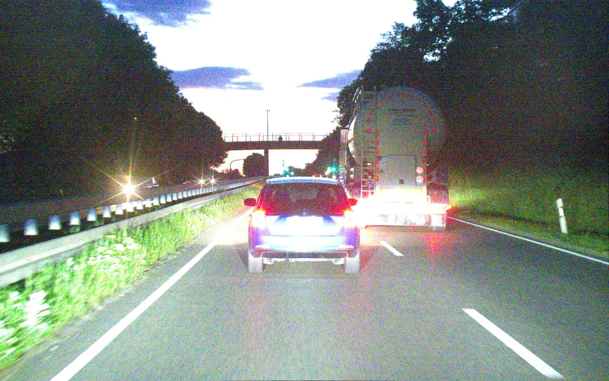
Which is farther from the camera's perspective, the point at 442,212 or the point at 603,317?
the point at 442,212

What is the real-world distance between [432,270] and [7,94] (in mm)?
43625

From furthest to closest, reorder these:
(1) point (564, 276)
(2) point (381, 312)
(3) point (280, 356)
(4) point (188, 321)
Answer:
1. (1) point (564, 276)
2. (2) point (381, 312)
3. (4) point (188, 321)
4. (3) point (280, 356)

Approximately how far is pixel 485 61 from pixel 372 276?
46.1 m

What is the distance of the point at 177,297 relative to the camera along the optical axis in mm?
13265

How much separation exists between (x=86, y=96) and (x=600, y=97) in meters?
33.0

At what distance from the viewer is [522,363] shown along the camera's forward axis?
8.81 metres

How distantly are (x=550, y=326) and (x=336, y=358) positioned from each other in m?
3.05

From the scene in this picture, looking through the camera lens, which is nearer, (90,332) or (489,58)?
(90,332)

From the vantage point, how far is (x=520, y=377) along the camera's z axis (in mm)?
8186

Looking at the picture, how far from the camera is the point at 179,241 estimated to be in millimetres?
19552

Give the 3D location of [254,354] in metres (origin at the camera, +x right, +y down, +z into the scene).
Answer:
(-0.41, 1.41, 9.21)

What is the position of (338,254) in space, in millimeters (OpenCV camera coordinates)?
(494, 921, 14926)

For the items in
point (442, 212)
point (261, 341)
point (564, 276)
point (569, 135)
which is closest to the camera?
point (261, 341)

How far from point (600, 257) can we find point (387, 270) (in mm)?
5038

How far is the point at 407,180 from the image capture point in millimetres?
27506

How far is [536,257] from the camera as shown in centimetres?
2015

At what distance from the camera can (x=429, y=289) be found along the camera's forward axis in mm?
14434

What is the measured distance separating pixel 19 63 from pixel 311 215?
42.4 metres

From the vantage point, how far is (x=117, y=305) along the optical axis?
12364 mm

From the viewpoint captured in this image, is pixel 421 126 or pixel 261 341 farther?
pixel 421 126

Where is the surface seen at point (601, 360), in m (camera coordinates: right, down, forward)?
(2.51, 1.45, 9.13)

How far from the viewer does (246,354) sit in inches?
361
